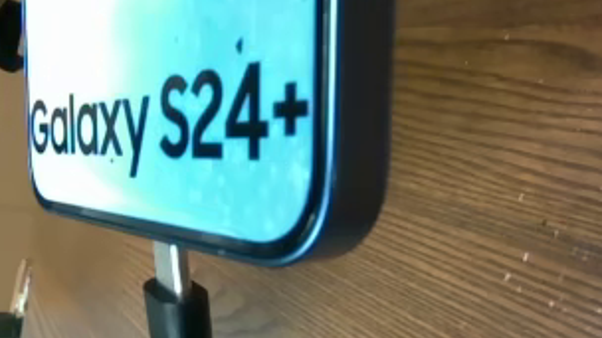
estimated depth of the point at (117, 212)	8.0 centimetres.
estimated depth of the point at (44, 293)	78.4 centimetres.
estimated depth of the point at (551, 194)	24.9 centimetres.
estimated depth of the point at (537, 275)	24.7 centimetres.
estimated depth of the point at (254, 289)	39.4 centimetres.
